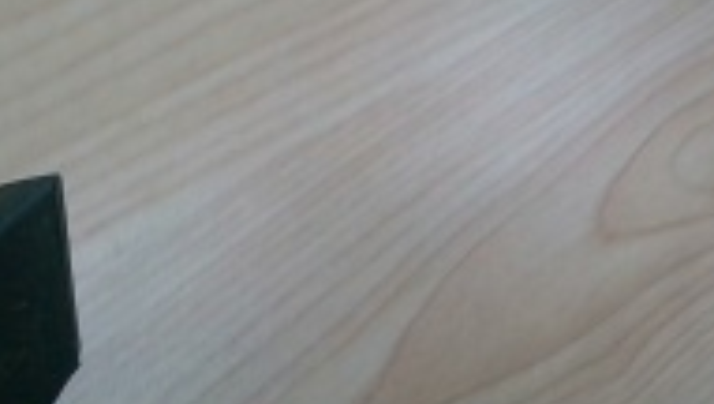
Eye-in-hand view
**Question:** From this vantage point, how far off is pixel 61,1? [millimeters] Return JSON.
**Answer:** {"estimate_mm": 174}

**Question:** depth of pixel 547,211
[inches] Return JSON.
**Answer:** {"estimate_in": 5.9}

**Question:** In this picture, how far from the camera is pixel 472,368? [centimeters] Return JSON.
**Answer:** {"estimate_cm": 13.5}

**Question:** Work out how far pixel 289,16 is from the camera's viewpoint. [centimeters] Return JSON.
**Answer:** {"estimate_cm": 17.3}

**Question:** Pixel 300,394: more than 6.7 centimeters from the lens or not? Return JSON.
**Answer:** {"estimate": true}

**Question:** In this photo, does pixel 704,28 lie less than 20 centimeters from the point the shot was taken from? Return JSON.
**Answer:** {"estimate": true}

